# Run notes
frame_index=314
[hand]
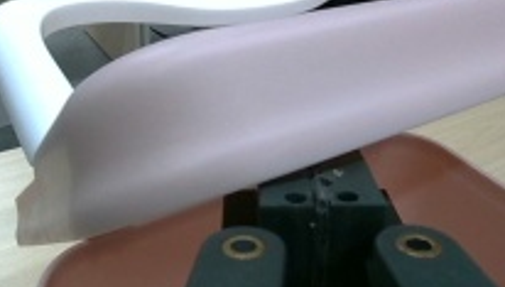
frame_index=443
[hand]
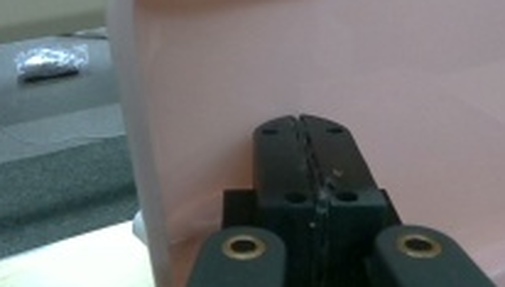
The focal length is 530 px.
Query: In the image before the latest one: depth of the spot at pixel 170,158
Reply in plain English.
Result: The estimated depth of the spot at pixel 170,158 from the camera is 0.082 metres.
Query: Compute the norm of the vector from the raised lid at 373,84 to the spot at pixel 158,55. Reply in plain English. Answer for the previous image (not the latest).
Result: As the crow flies, the raised lid at 373,84 to the spot at pixel 158,55 is 0.039 metres.
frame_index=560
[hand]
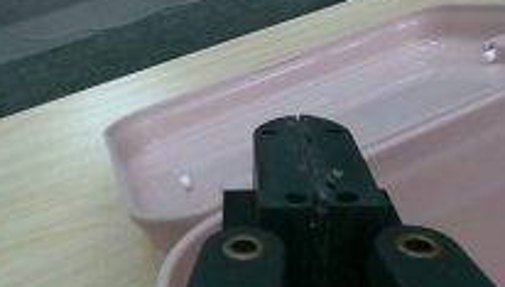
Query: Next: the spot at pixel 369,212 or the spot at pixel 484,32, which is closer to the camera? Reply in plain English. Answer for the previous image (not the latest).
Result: Of the spot at pixel 369,212 and the spot at pixel 484,32, the one in front from the camera's view is the spot at pixel 369,212.
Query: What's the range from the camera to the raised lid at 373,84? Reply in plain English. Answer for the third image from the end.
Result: From where the picture was taken, the raised lid at 373,84 is about 0.095 metres away.
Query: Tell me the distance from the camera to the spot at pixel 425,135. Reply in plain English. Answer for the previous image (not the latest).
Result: The camera is separated from the spot at pixel 425,135 by 0.168 metres.
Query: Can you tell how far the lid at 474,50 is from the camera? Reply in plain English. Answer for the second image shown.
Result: Along the camera's viewing axis, the lid at 474,50 is 0.162 metres out.
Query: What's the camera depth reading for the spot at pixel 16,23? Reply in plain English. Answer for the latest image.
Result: The spot at pixel 16,23 appears at a camera distance of 1.602 metres.
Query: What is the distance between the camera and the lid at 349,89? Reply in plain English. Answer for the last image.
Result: The estimated depth of the lid at 349,89 from the camera is 0.326 metres.
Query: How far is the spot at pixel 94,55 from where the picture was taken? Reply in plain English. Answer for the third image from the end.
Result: Relative to the camera, the spot at pixel 94,55 sits at a depth of 1.985 metres.
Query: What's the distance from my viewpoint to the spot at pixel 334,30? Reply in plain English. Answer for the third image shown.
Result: Along the camera's viewing axis, the spot at pixel 334,30 is 0.380 metres out.
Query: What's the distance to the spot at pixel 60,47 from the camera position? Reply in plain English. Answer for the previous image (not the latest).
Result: The image puts the spot at pixel 60,47 at a depth of 2.048 metres.
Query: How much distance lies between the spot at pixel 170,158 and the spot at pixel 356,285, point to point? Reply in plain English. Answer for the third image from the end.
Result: The Euclidean distance from the spot at pixel 170,158 to the spot at pixel 356,285 measures 0.034 metres.
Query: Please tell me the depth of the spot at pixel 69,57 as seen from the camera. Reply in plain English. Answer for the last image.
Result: The range from the camera to the spot at pixel 69,57 is 1.455 metres.
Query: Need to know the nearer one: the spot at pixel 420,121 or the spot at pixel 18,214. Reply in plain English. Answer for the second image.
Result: Comparing the spot at pixel 420,121 with the spot at pixel 18,214, the nearer to the camera is the spot at pixel 420,121.
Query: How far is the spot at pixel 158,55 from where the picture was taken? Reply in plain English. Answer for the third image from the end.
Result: Relative to the camera, the spot at pixel 158,55 sits at a depth of 0.082 metres.
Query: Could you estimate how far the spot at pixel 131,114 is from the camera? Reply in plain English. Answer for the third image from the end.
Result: The estimated depth of the spot at pixel 131,114 from the camera is 0.082 metres.
